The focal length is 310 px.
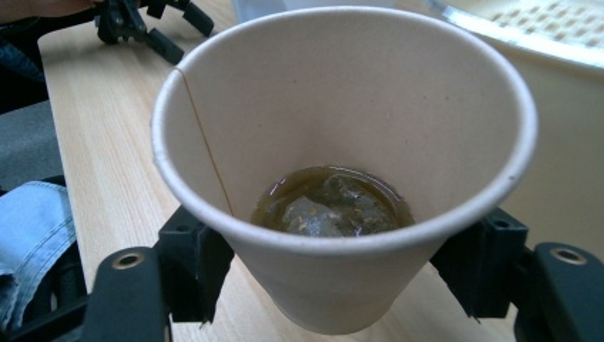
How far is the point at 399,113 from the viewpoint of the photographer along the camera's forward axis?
0.093m

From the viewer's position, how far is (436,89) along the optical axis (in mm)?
81

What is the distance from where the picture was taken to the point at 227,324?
16.5 centimetres

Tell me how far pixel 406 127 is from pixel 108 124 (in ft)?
0.971

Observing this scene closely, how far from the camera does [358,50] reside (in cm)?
8.8

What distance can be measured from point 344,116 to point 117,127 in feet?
0.869

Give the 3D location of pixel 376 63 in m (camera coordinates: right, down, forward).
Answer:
(0.022, -0.031, 0.088)

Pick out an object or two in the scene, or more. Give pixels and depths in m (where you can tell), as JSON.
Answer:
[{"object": "soaked tea bag", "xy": [324, 207]}, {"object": "cup", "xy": [342, 128], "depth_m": 0.112}]

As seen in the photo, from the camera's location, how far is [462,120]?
7.6 centimetres

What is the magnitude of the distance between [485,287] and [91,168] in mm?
285

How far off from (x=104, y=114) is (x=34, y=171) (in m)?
1.281

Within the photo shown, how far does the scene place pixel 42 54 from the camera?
40.8 cm

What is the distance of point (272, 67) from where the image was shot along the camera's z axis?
90 mm

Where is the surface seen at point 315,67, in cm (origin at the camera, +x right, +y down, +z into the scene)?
(0.4, -3.1, 9.3)

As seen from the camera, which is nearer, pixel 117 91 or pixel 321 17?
pixel 321 17

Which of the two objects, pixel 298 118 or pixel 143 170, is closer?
pixel 298 118

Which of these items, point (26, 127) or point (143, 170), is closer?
point (143, 170)

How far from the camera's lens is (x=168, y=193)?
231 millimetres
